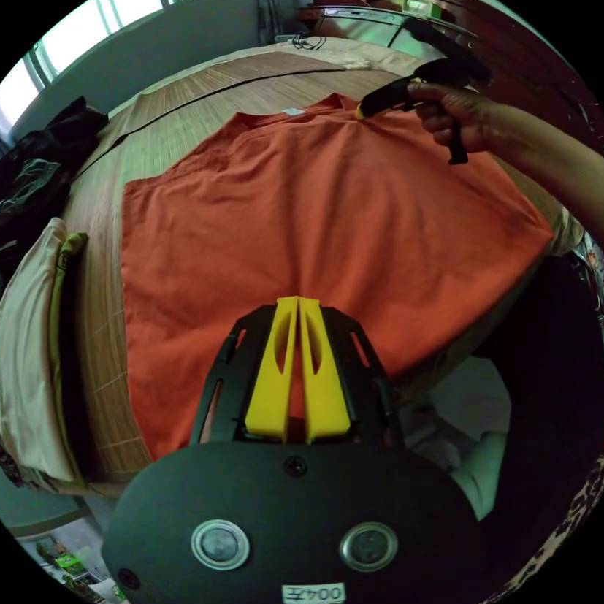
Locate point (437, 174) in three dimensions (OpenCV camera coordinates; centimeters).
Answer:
(24.9, -23.4, 28.7)

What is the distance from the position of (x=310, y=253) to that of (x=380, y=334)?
114 millimetres

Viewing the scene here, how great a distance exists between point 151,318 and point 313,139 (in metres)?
0.381

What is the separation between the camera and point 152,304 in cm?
21.3

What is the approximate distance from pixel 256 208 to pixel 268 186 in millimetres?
44

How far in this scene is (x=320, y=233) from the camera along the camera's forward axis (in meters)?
0.235

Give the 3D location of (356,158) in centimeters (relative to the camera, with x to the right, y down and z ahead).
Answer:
(8.7, -22.7, 27.6)

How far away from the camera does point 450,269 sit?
221 millimetres

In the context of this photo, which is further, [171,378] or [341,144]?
[341,144]

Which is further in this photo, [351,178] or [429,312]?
[351,178]

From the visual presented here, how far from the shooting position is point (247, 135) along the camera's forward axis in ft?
1.016

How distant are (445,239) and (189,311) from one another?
34.0 centimetres

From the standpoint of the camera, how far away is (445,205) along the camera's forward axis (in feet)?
0.856

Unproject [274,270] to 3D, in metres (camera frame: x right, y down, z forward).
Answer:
(-0.030, -0.034, 0.219)

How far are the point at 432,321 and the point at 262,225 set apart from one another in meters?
0.226

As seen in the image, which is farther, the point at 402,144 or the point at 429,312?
the point at 402,144

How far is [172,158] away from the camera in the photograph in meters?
0.332

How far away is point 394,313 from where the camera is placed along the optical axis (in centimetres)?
19.7

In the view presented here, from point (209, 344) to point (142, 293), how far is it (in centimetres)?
12.2

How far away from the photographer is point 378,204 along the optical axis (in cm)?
24.7

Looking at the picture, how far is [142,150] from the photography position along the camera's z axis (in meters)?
0.364
